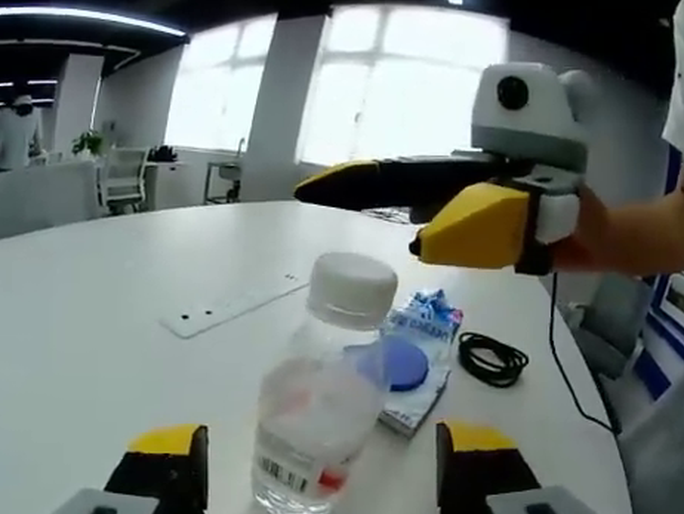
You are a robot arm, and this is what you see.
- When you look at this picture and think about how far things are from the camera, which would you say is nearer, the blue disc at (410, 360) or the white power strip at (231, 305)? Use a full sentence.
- The blue disc at (410, 360) and the white power strip at (231, 305) differ in depth, and the closer of them is the blue disc.
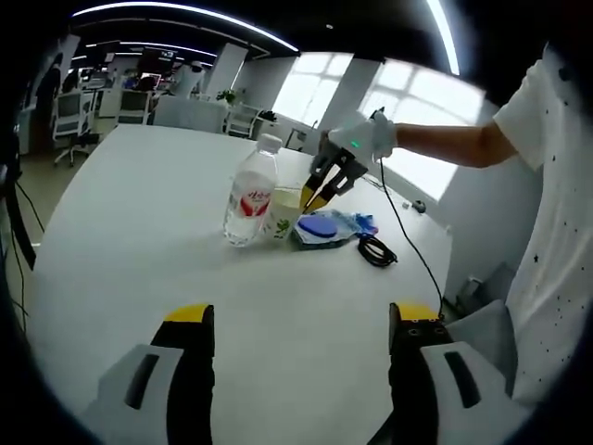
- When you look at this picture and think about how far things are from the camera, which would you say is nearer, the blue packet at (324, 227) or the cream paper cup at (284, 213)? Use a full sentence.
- The blue packet at (324, 227) and the cream paper cup at (284, 213) differ in depth, and the closer of them is the cream paper cup.
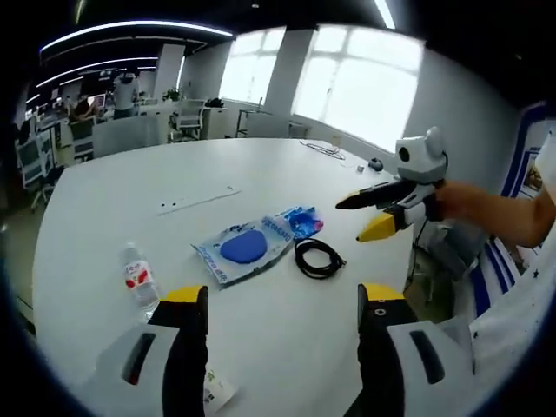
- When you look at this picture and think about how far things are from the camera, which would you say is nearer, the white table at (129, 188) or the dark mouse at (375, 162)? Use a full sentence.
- The white table at (129, 188) and the dark mouse at (375, 162) differ in depth, and the closer of them is the white table.
